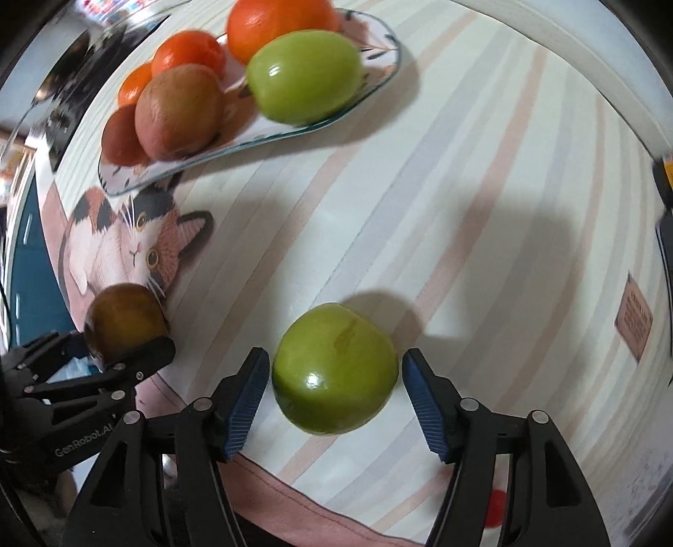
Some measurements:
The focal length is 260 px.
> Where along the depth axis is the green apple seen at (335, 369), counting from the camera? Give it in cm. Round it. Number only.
9
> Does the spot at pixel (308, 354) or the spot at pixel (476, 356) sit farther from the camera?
spot at pixel (476, 356)
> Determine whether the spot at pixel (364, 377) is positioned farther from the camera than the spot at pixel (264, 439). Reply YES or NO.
NO.
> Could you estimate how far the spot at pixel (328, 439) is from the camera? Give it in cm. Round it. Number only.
14
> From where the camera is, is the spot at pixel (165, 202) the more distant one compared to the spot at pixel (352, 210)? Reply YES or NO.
YES.
